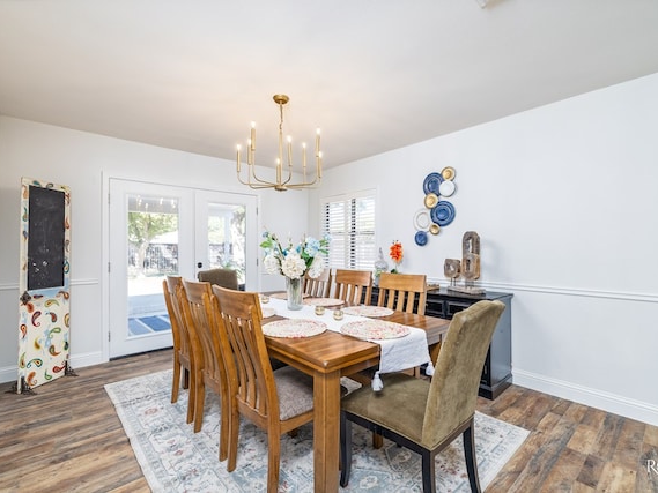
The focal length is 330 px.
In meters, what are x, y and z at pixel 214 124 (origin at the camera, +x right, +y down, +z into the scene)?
(-1.11, -1.19, 3.17)

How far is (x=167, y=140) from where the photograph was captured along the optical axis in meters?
3.66

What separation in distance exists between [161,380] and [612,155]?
423 centimetres

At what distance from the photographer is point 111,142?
358 centimetres

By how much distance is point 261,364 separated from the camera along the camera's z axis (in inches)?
59.6

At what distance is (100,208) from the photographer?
3.51m

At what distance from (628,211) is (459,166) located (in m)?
1.42

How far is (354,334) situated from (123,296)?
310cm

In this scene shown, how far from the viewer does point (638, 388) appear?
2.37 meters

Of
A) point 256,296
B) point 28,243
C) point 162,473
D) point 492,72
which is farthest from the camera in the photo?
point 28,243

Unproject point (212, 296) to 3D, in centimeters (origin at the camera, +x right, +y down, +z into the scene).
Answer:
(-64, 27, 180)

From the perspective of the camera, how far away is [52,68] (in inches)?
88.1

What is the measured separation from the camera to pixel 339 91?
8.26ft

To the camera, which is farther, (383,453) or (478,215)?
(478,215)

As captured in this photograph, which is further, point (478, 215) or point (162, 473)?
point (478, 215)

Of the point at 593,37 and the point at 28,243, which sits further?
the point at 28,243

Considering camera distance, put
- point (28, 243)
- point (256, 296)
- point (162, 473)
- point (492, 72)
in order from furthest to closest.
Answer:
point (28, 243)
point (492, 72)
point (162, 473)
point (256, 296)

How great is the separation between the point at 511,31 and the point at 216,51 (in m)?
1.73

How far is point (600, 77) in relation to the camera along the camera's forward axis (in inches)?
92.7

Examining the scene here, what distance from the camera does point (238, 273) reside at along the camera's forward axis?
14.9 ft

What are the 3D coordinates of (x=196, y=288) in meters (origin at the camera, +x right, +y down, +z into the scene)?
(-0.78, 0.25, 1.92)

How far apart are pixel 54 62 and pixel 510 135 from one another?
11.8ft

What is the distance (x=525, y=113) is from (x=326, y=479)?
3.20m
